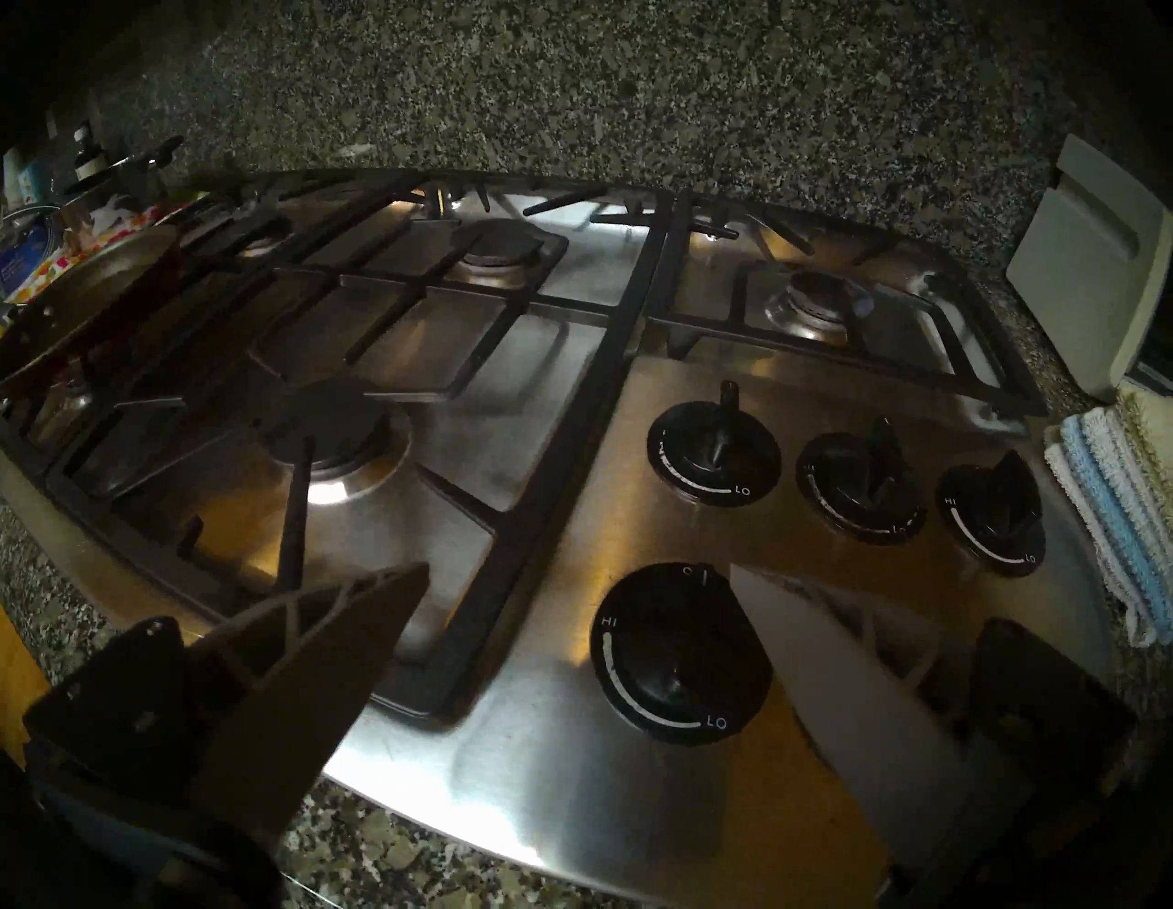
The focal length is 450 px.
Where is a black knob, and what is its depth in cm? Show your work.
Position in the image: (678, 660)
Opposite edges: (634, 570), (719, 741)
Span in the image = sqrt((719 - 634)^2 + (741 - 570)^2) = 191 px
Actual span: about 6.8 cm
Distance from the camera = focal length * actual span / span in the image = 450 * 6.8 / 191 = 16.0 cm
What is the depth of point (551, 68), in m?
0.42
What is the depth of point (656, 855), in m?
0.12
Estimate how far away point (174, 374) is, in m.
0.25
